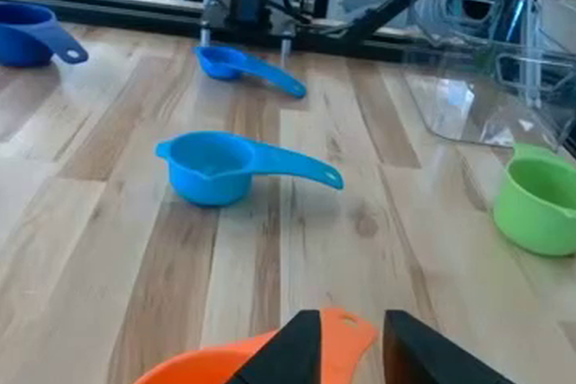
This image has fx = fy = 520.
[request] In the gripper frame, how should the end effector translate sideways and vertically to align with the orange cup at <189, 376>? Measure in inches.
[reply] 2.4 to the left, 2.8 down
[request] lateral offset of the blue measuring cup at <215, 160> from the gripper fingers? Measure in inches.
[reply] 3.3 to the left
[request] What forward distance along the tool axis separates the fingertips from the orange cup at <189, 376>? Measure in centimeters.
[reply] 9.2
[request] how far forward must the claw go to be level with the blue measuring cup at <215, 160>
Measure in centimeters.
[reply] 30.6
